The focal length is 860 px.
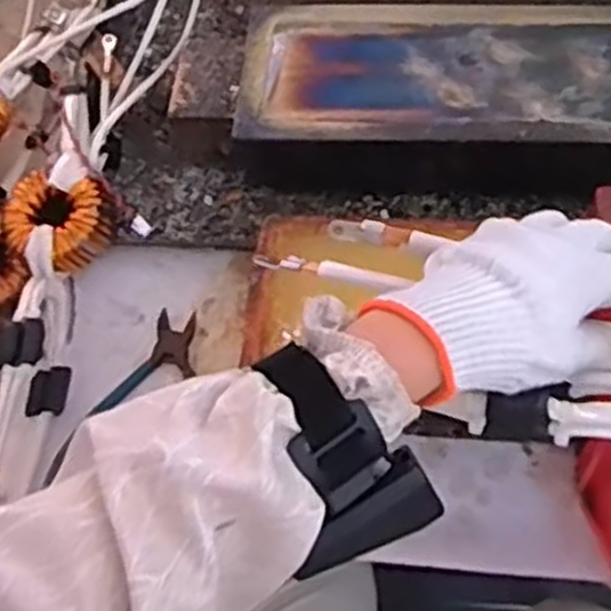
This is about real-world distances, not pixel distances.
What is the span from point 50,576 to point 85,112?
0.484 m

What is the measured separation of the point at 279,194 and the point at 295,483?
0.408m

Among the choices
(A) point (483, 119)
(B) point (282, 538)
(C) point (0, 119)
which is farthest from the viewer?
(C) point (0, 119)

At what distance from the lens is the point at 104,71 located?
748mm

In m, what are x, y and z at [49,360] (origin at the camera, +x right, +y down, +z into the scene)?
(-0.181, 0.036, 0.643)

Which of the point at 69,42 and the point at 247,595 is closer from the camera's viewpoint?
the point at 247,595

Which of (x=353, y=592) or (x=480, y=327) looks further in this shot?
(x=353, y=592)

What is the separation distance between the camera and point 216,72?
0.686m

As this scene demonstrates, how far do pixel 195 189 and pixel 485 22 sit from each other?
0.277 meters

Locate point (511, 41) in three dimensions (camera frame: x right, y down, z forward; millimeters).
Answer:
(164, -210, 652)

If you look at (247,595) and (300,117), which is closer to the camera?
(247,595)

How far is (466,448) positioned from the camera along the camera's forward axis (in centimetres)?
59.8

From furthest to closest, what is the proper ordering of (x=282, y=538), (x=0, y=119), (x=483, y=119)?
(x=0, y=119) → (x=483, y=119) → (x=282, y=538)

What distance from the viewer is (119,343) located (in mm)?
667

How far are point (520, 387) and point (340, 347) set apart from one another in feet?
0.298

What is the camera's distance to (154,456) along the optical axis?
0.316 meters

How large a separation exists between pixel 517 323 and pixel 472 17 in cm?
39.4

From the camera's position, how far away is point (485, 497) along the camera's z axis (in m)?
0.586

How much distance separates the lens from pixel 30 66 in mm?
724

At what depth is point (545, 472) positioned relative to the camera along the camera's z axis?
0.584m

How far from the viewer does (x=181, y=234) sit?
0.696 metres

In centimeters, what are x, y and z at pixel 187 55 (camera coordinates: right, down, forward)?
(-9.8, -20.9, 70.2)

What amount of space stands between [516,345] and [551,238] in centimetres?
6.8
